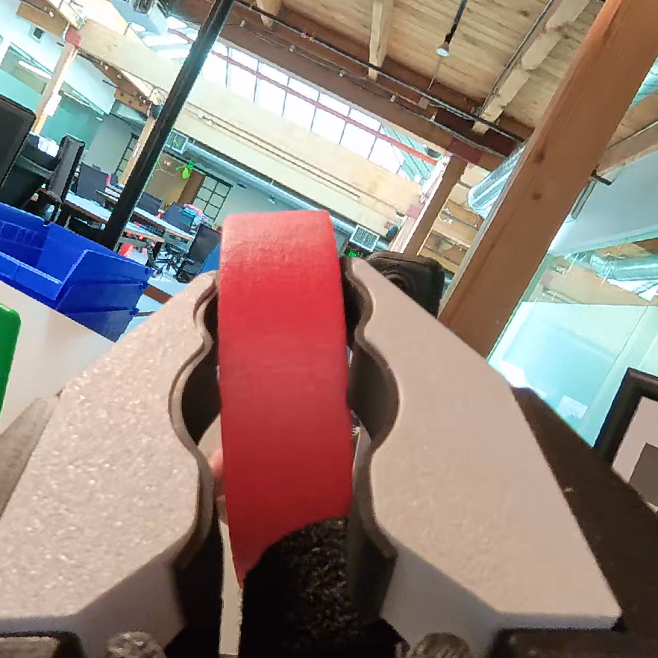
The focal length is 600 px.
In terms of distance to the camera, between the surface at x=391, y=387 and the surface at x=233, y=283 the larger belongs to the surface at x=233, y=283.
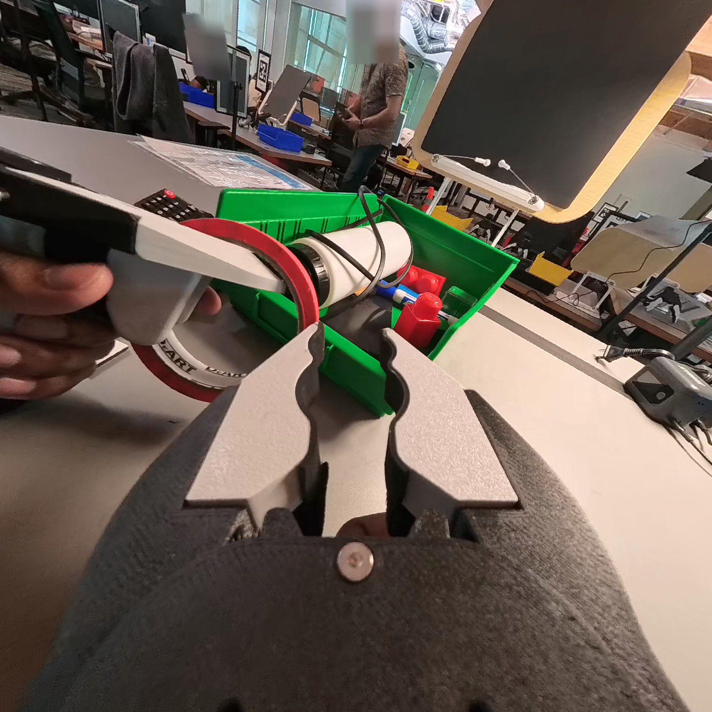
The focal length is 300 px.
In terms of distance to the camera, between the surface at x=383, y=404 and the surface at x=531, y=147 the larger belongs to the surface at x=531, y=147.
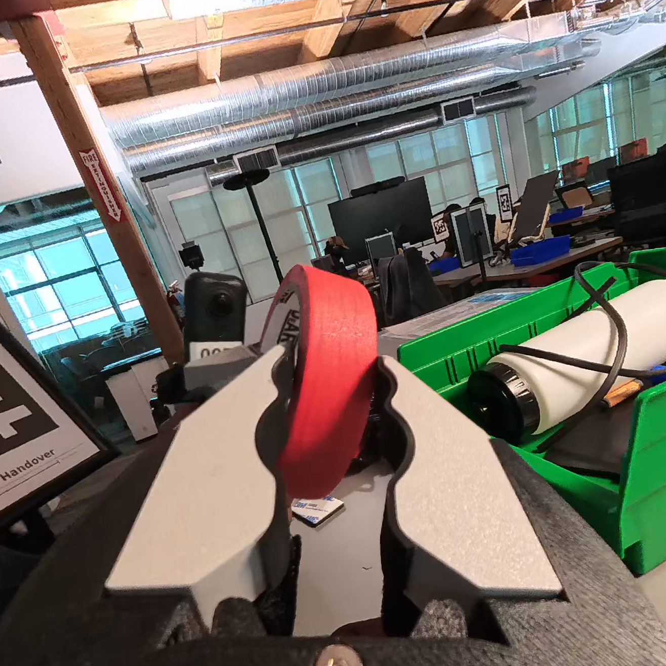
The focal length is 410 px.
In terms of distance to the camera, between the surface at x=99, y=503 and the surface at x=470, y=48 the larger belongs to the surface at x=470, y=48.
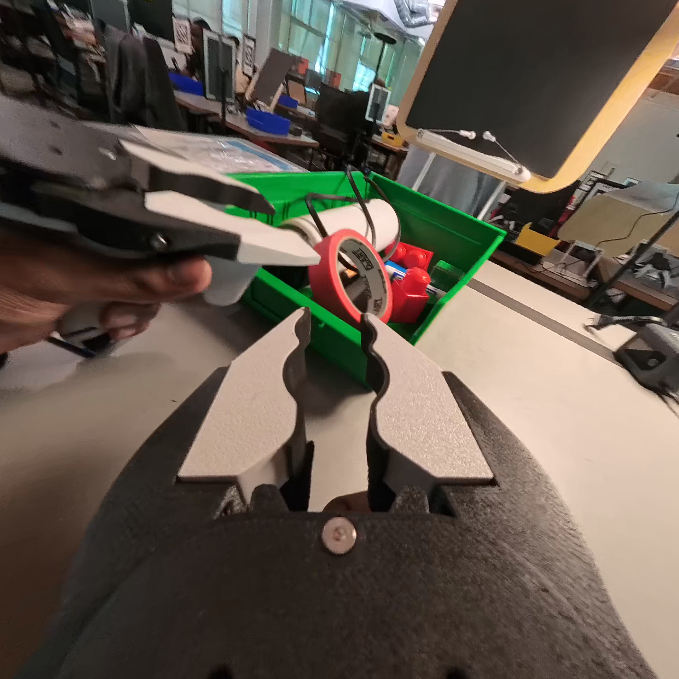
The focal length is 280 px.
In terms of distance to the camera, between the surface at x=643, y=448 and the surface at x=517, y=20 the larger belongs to the surface at x=517, y=20.
